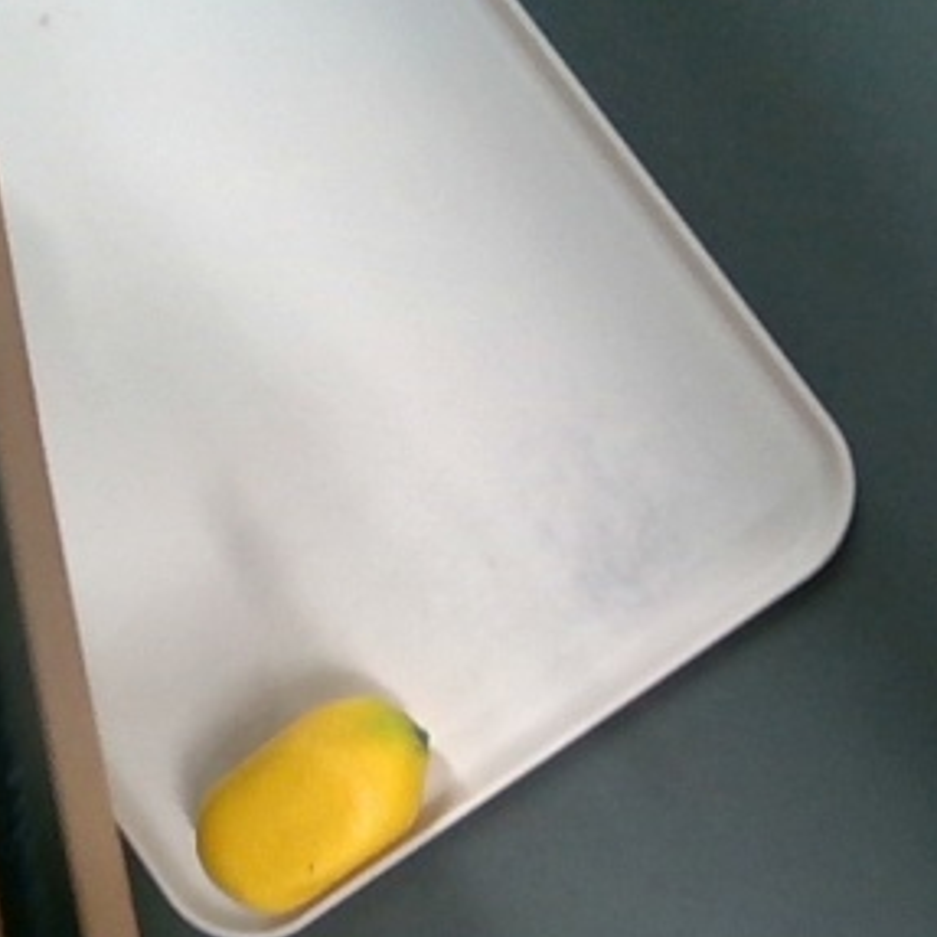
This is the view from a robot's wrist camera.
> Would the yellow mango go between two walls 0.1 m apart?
yes
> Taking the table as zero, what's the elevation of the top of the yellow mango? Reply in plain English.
Measured up from the table, the highest point of the yellow mango is at 0.047 m.
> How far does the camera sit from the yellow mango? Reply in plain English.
The range from the camera to the yellow mango is 0.382 m.
